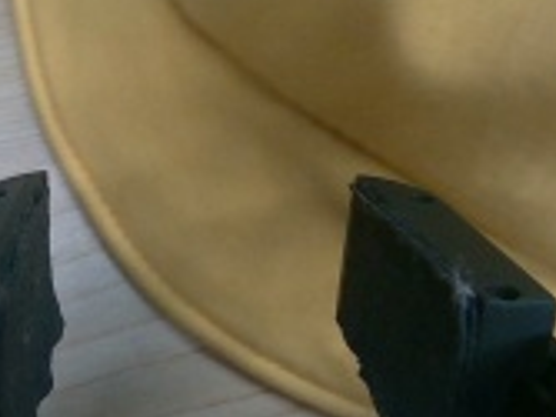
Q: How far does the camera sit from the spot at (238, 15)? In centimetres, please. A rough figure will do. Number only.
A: 12
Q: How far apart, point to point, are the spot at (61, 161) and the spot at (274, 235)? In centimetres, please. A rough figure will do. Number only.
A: 5
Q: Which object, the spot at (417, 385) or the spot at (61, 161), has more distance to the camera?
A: spot at (61, 161)
